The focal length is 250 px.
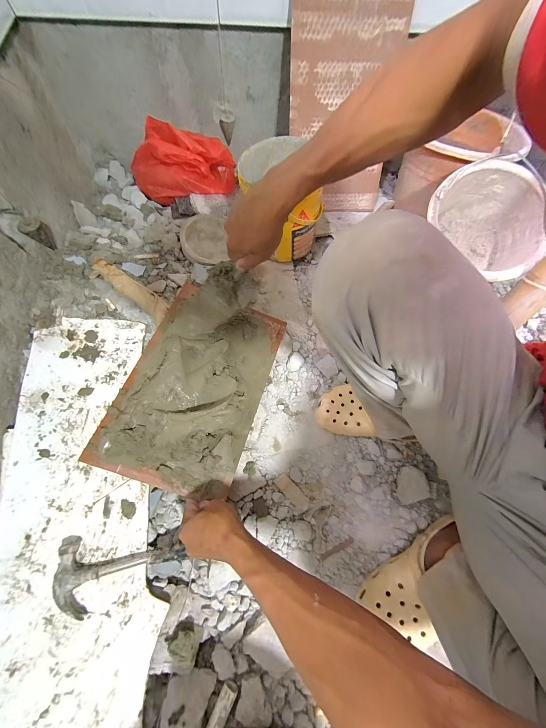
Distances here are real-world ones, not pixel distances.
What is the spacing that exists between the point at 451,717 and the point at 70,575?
45.8cm

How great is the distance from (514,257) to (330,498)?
67.3cm

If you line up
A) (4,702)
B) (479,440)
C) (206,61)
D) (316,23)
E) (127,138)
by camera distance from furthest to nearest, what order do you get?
(127,138), (206,61), (316,23), (4,702), (479,440)

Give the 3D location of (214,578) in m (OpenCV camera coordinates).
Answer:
(-0.098, 0.355, 0.419)

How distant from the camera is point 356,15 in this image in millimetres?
529

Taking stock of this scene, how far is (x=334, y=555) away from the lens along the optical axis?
1.582 ft

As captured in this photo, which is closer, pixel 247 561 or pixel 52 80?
pixel 247 561

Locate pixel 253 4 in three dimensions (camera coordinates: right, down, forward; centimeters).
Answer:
(-4.0, -75.4, 53.2)

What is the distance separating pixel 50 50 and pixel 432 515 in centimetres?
130.3

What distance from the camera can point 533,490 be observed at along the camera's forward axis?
0.26 m

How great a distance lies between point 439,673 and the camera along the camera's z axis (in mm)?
187

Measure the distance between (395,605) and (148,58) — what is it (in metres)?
1.23

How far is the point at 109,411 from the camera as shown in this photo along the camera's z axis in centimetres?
44.8

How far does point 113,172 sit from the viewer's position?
78.1 cm

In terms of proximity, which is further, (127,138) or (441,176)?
(127,138)

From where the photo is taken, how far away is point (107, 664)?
0.35m

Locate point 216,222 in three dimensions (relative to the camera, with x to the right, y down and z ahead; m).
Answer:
(-0.151, -0.380, 0.680)

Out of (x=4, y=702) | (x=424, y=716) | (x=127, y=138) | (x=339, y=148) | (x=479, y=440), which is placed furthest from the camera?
(x=127, y=138)

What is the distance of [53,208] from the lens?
591mm

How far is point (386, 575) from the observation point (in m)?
0.44

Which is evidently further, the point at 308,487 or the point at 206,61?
the point at 206,61

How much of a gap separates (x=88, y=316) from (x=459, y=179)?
2.783ft

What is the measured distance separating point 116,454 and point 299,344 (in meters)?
0.42
